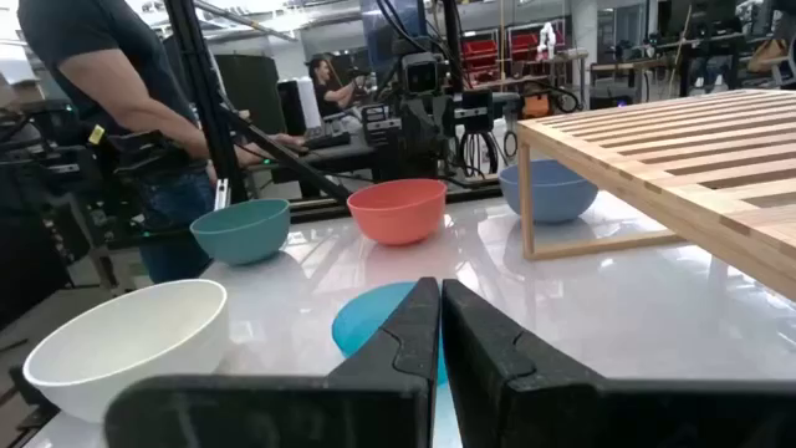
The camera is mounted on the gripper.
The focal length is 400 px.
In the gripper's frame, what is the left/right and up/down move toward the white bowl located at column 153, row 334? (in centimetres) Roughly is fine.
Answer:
27 cm left; 19 cm down
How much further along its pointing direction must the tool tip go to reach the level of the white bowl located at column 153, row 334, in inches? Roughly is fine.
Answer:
10 in
